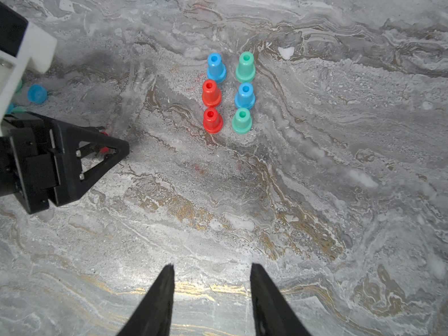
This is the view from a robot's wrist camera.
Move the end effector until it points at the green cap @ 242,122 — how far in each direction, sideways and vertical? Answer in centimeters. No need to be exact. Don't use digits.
Right: three centimetres / up: three centimetres.
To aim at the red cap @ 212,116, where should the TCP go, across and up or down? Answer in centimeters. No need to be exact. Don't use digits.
Left: zero centimetres / up: three centimetres.
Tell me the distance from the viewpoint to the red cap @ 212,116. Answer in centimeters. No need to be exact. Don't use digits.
Twenty-three centimetres.
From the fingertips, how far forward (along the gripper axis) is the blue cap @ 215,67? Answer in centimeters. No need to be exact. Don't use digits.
Twenty centimetres.
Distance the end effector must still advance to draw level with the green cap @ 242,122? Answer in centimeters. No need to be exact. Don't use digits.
Sixteen centimetres.
